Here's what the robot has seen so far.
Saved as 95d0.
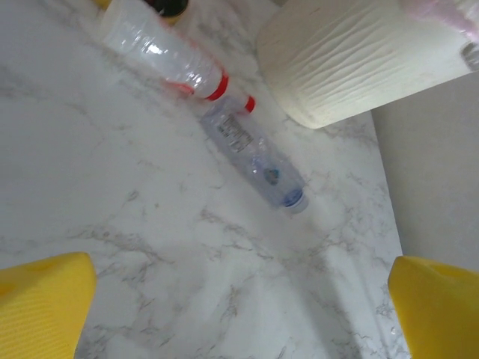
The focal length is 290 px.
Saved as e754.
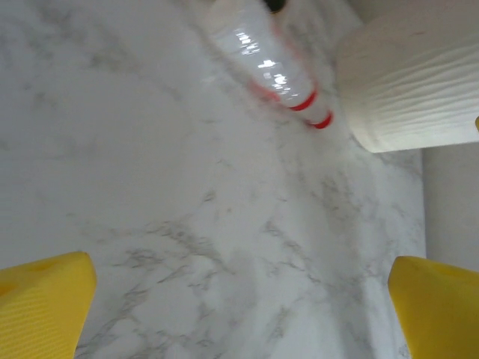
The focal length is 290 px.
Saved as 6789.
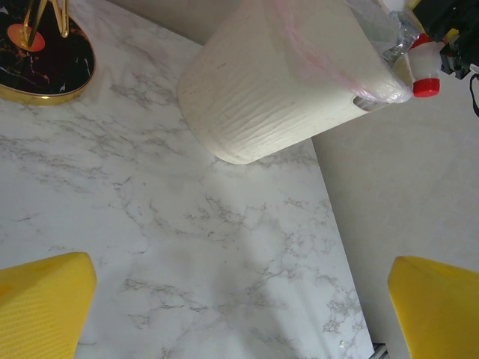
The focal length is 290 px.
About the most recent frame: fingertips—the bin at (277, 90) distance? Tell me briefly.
approx 0.32 metres

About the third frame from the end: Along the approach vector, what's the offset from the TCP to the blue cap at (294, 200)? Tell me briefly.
Approximately 0.26 metres.

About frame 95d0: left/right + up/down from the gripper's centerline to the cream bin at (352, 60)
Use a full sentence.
The move is 0.15 metres to the right and 0.02 metres up.

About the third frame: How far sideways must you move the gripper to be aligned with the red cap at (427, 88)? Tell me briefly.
Approximately 0.25 metres to the right.

